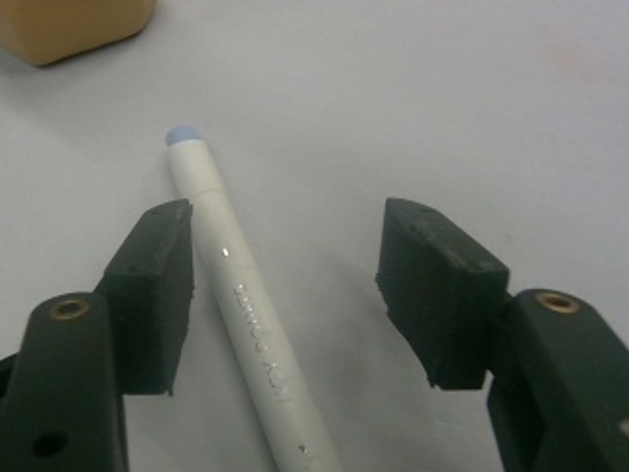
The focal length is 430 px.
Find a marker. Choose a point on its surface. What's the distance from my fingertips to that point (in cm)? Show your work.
Where the fingertips would meet: at (290, 268), depth: about 11.2 cm
Marker: at (244, 303), depth: about 10.3 cm
Ahead = object depth - fingertip depth = 10.3 - 11.2 = -0.9 cm
Right of the fingertips: about -1.2 cm
Down from the fingertips: about 0.8 cm
Total distance = sqrt(ahead^2 + right^2 + down^2) = sqrt((-0.9)^2 + (-1.2)^2 + 0.8^2) = 1.7 cm
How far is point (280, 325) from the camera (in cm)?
10.1
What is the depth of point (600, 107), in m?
0.152
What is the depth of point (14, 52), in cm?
15.2
